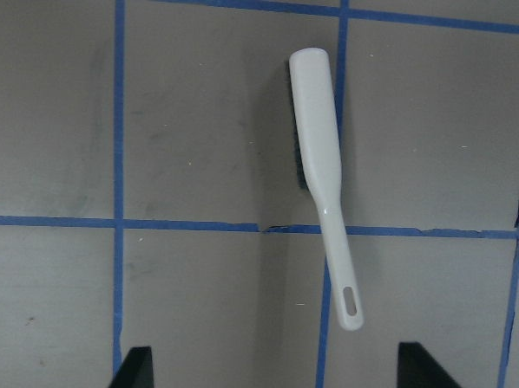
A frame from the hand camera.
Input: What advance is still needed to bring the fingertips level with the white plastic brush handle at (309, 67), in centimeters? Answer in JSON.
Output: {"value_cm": 24.7}
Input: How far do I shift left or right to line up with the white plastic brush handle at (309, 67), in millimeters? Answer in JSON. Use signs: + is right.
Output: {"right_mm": 52}
